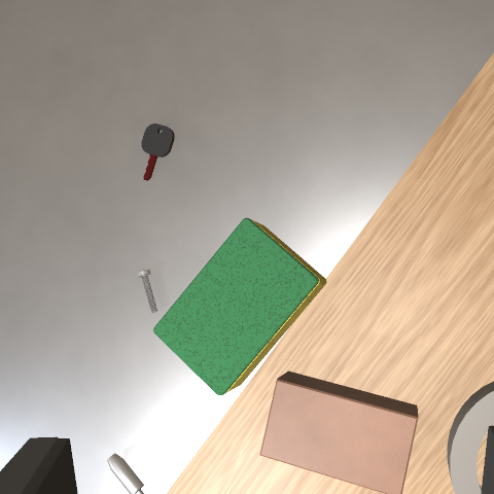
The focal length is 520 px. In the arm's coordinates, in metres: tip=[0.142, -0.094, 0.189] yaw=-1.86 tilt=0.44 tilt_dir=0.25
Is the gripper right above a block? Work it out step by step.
Block: pixel (341, 432)
Going straight down, the gripper lands at: (372, 343)
Offset right in the image ~ -0.018 m
Offset up in the image ~ -0.050 m
Image right, in the arm's axes = (cos(yaw), sin(yaw)) = (cos(-1.86), sin(-1.86)) = (-0.285, -0.958)
Image up, in the arm's axes = (-sin(yaw), cos(yaw)) = (0.958, -0.285)
Move = offset right * image right + offset up * image up = -0.018 * (-0.285, -0.958) + (-0.050) * (0.958, -0.285) = (-0.043, 0.031) m
New position = tip + move = (0.142, -0.094) + (-0.043, 0.031) = (0.099, -0.063) m
Length of the move = sqrt((-0.043)**2 + 0.031**2) = 0.053 m
Lined up (within 0.02 m)? 0.053 >= 0.02, so no
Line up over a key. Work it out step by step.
Key: pixel (156, 145)
Going straight down, the gripper lands at: (372, 343)
Offset right in the image ~ -0.158 m
Offset up in the image ~ 0.150 m
Image right, in the arm's axes = (cos(yaw), sin(yaw)) = (cos(-1.86), sin(-1.86)) = (-0.285, -0.958)
Image up, in the arm's axes = (-sin(yaw), cos(yaw)) = (0.958, -0.285)
Move = offset right * image right + offset up * image up = -0.158 * (-0.285, -0.958) + 0.150 * (0.958, -0.285) = (0.189, 0.109) m
New position = tip + move = (0.142, -0.094) + (0.189, 0.109) = (0.331, 0.015) m
Length of the move = sqrt(0.189**2 + 0.109**2) = 0.218 m
Lined up before the move (within 0.02 m)? 0.218 >= 0.02, so no
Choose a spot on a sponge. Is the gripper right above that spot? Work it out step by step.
Sponge: pixel (239, 306)
Going straight down, the gripper lands at: (372, 343)
Offset right in the image ~ -0.081 m
Offset up in the image ~ 0.028 m
Image right, in the arm's axes = (cos(yaw), sin(yaw)) = (cos(-1.86), sin(-1.86)) = (-0.285, -0.958)
Image up, in the arm's axes = (-sin(yaw), cos(yaw)) = (0.958, -0.285)
Move = offset right * image right + offset up * image up = -0.081 * (-0.285, -0.958) + 0.028 * (0.958, -0.285) = (0.050, 0.070) m
New position = tip + move = (0.142, -0.094) + (0.050, 0.070) = (0.192, -0.024) m
Length of the move = sqrt(0.050**2 + 0.070**2) = 0.086 m
Lined up (within 0.02 m)? 0.086 >= 0.02, so no
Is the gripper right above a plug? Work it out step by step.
Plug: pixel (125, 474)
Going straight down, the gripper lands at: (372, 343)
Offset right in the image ~ -0.179 m
Offset up in the image ~ -0.091 m
Image right, in the arm's axes = (cos(yaw), sin(yaw)) = (cos(-1.86), sin(-1.86)) = (-0.285, -0.958)
Image up, in the arm's axes = (-sin(yaw), cos(yaw)) = (0.958, -0.285)
Move = offset right * image right + offset up * image up = -0.179 * (-0.285, -0.958) + (-0.091) * (0.958, -0.285) = (-0.036, 0.197) m
New position = tip + move = (0.142, -0.094) + (-0.036, 0.197) = (0.106, 0.103) m
Length of the move = sqrt((-0.036)**2 + 0.197**2) = 0.200 m
Lined up (within 0.02 m)? 0.200 >= 0.02, so no
